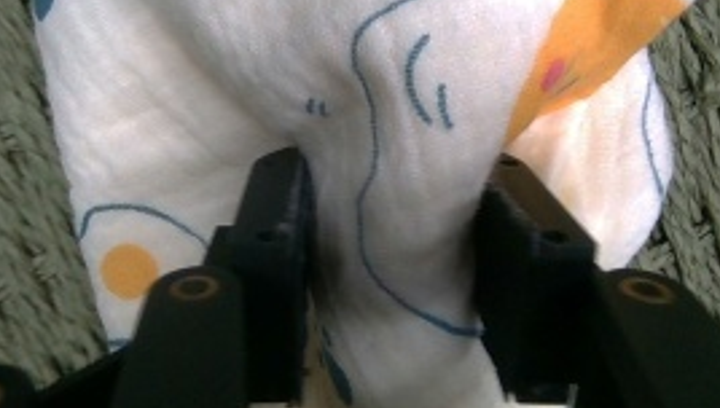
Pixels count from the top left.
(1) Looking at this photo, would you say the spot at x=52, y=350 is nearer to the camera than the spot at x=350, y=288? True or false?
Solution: false
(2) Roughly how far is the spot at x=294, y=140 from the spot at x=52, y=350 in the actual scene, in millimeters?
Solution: 74 millimetres
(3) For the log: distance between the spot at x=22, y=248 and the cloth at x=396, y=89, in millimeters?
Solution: 88 millimetres
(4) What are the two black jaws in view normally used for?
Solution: Gripping and holding objects
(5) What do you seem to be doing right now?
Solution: Gripping a piece of fabric
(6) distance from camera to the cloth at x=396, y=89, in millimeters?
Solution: 79 millimetres
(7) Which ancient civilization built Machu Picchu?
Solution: The Inca
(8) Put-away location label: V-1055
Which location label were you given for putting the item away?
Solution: The put-away location label is V-1055.
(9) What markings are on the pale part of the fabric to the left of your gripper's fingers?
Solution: It has a solid orange dot with a thin curved blue line above it.
